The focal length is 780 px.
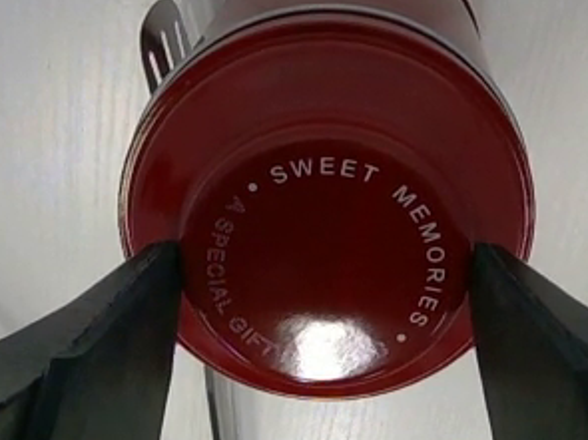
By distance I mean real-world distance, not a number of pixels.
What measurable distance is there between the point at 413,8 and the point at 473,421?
0.204 meters

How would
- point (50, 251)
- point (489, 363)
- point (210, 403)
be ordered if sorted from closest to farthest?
point (489, 363), point (50, 251), point (210, 403)

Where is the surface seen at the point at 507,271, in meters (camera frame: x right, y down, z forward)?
(0.034, 0.008, 0.125)

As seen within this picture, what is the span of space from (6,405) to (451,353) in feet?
0.333

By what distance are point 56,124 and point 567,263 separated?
0.613ft

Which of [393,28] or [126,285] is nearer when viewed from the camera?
[126,285]

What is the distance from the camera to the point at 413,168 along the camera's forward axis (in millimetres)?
136

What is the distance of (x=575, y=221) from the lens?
0.270 metres

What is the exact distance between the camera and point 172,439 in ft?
1.124

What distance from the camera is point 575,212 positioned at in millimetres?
268

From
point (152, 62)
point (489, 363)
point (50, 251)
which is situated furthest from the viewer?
point (50, 251)

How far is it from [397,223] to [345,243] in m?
0.010

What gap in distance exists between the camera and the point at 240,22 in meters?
0.154

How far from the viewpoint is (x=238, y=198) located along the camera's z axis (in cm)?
14.0

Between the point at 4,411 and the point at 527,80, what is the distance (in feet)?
0.683

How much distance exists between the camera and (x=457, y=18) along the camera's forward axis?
7.84 inches

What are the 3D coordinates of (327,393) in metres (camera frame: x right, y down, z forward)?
(0.007, 0.035, 0.162)

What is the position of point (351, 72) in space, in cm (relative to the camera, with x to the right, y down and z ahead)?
(1.1, -2.7, 14.1)

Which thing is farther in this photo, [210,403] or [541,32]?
[210,403]

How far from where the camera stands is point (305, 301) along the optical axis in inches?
5.83

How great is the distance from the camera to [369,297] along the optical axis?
0.481 feet
